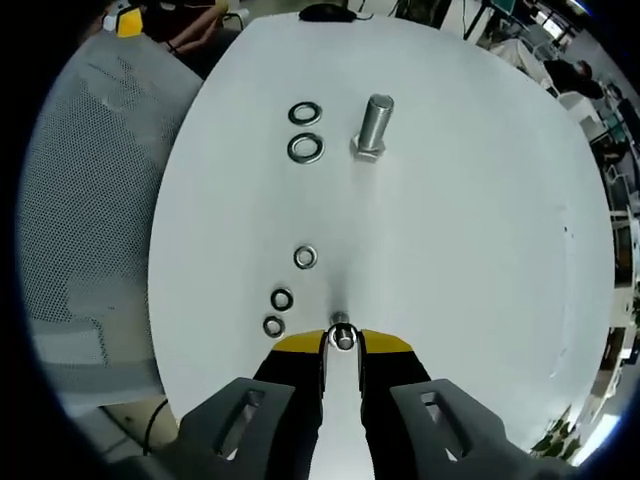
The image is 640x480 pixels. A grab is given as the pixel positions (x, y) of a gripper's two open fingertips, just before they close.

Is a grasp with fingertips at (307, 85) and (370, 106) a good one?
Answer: No

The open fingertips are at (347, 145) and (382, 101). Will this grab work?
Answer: Yes

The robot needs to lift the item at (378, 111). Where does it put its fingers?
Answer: [[339, 111], [409, 143]]

